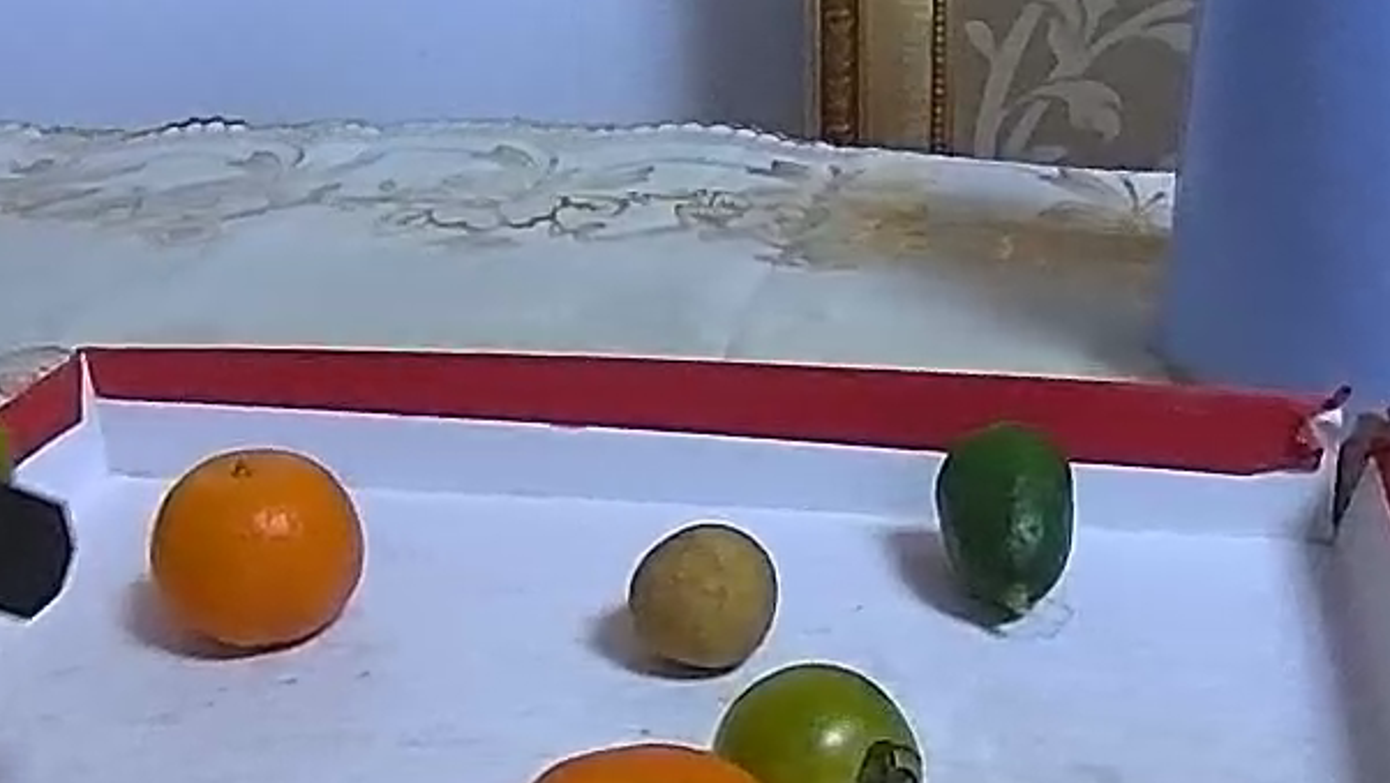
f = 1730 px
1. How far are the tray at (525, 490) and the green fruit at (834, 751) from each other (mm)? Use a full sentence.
Between the tray at (525, 490) and the green fruit at (834, 751), the distance is 164 mm.
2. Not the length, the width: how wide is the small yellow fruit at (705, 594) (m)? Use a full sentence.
The physical width of the small yellow fruit at (705, 594) comes out to 0.028 m.
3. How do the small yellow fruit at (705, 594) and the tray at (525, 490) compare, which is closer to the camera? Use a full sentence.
Out of the small yellow fruit at (705, 594) and the tray at (525, 490), closest to the camera is the small yellow fruit.
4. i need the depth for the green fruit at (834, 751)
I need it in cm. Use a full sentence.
Looking through the camera, the green fruit at (834, 751) is about 27.2 cm away.
